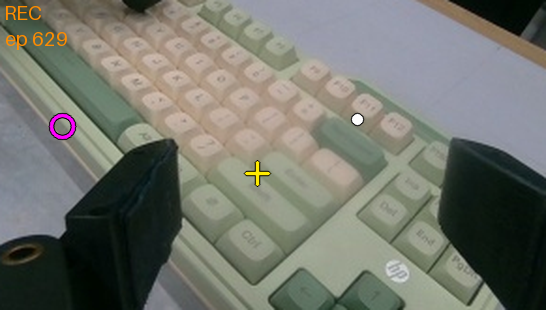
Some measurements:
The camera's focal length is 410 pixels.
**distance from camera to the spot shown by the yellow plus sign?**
19 centimeters

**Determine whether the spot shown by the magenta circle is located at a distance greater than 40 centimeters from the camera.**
no

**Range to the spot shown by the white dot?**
22 centimeters

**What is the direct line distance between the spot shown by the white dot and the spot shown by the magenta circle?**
15 centimeters

